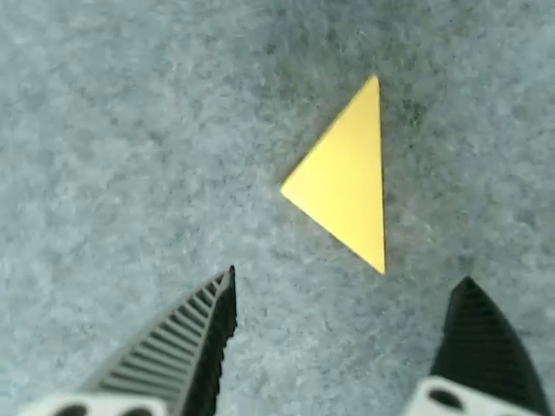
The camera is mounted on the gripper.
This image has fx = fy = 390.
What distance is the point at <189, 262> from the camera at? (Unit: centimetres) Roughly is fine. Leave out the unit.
21
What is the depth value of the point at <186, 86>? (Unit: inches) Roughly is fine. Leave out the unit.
7
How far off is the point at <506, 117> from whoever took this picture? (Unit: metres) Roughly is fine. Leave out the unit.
0.18
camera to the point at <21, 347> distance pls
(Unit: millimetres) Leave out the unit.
231
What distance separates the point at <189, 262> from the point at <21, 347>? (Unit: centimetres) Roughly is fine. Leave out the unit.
12
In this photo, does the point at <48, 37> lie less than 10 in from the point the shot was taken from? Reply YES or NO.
YES
